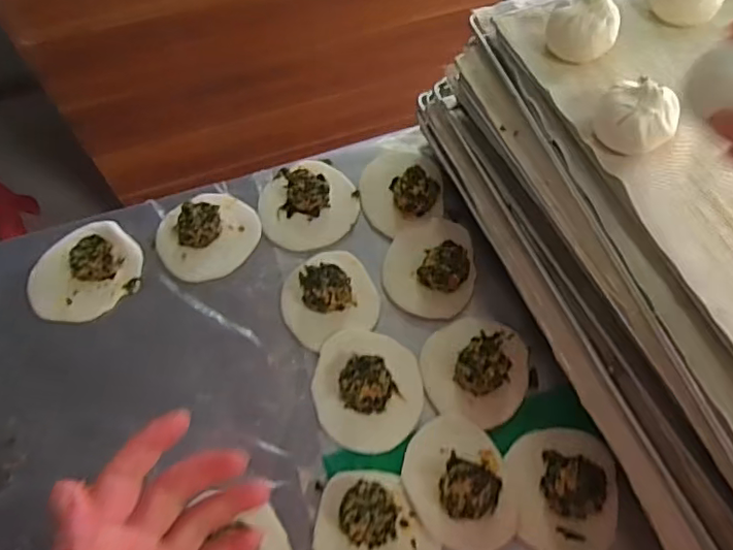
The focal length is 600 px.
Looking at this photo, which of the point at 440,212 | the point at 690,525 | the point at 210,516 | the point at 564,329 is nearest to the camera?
the point at 210,516

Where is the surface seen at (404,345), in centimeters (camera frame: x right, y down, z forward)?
(3.3, 5.9, 52.7)

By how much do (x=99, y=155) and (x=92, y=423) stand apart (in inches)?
32.14

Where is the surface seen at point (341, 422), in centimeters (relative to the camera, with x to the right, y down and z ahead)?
(-2.0, 11.7, 49.5)

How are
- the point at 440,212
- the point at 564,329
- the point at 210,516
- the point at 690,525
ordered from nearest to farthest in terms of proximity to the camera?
the point at 210,516, the point at 690,525, the point at 564,329, the point at 440,212

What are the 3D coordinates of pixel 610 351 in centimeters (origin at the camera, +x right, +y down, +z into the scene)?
(17.7, 5.3, 44.4)

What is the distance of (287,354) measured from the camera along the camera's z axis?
523 mm

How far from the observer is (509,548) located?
468 mm

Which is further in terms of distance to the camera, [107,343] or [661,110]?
[107,343]

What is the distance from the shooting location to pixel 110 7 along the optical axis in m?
0.940

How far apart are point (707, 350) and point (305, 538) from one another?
1.009 feet

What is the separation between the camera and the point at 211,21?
1097 mm

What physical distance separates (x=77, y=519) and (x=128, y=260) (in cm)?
33.7

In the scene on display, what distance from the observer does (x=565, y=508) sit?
0.443 metres

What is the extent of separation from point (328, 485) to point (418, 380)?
109mm

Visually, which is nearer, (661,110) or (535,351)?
(661,110)

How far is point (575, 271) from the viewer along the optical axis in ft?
1.505

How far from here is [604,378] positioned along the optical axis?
44.6 cm

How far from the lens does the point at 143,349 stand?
1.737ft

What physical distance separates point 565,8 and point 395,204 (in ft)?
0.744

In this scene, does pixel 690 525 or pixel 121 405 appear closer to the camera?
pixel 690 525

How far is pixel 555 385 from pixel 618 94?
242mm

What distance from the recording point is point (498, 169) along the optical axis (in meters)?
0.507
